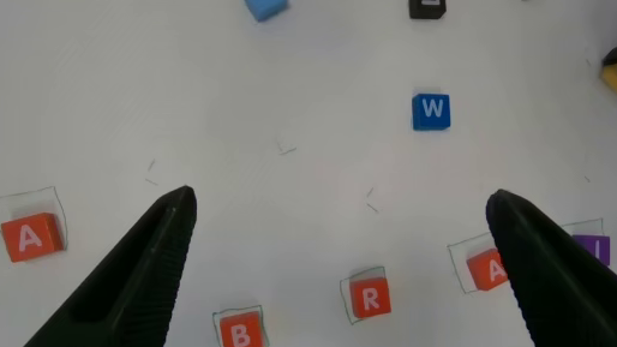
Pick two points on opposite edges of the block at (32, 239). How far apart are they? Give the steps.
Physical size ≈ 2.9 cm
Edges: (27, 218), (37, 256)
Apparent size = √((37 - 27)² + (256 - 218)²) = 39 px
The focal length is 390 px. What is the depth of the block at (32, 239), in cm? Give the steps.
Distance from the camera = focal length · physical size / apparent size = 390 · 2.9 / 39 = 29.0 cm
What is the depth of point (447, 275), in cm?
35.2
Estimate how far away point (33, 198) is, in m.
0.292
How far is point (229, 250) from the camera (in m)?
0.317
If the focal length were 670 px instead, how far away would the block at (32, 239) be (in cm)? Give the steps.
Distance from the camera = focal length · physical size / apparent size = 670 · 2.9 / 39 = 49.8 cm
